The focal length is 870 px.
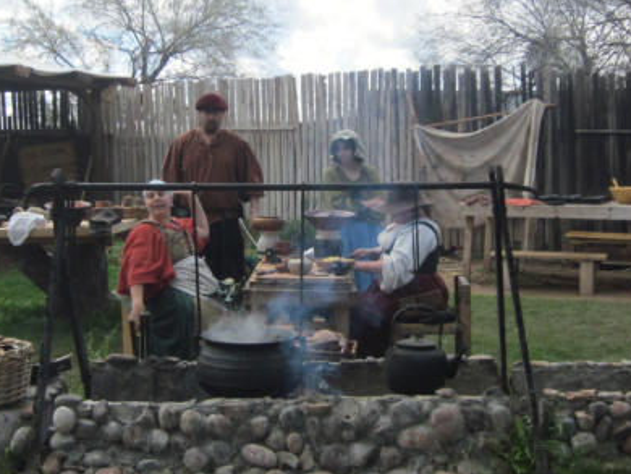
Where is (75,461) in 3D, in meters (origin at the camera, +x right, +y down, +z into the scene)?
(-1.04, 0.97, 3.75)

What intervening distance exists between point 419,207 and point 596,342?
7.03 feet

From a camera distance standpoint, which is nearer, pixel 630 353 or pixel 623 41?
pixel 630 353

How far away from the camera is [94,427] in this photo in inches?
150

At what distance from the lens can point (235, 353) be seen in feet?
12.8

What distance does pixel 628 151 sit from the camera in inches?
396

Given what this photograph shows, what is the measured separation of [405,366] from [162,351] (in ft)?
5.15

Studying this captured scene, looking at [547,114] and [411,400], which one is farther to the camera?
[547,114]

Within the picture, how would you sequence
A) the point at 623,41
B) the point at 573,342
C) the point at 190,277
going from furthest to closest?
the point at 623,41, the point at 573,342, the point at 190,277

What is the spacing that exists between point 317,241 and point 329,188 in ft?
6.40

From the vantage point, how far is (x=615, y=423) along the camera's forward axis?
3938 mm

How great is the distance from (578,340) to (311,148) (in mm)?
5508

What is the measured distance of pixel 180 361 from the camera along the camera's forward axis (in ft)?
14.6

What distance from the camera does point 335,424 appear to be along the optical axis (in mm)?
3772

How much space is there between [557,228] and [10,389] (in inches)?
298

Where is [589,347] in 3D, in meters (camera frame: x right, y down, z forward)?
(1.88, 0.75, 6.05)

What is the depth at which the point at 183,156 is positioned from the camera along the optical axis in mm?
5961

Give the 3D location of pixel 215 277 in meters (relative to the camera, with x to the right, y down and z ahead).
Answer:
(-0.65, 0.26, 5.62)

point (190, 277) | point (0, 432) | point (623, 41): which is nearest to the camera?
point (0, 432)

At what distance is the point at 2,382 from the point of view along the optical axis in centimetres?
384

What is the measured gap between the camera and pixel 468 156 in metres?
9.93

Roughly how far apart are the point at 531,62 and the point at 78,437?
56.7ft

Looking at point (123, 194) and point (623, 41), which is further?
point (623, 41)
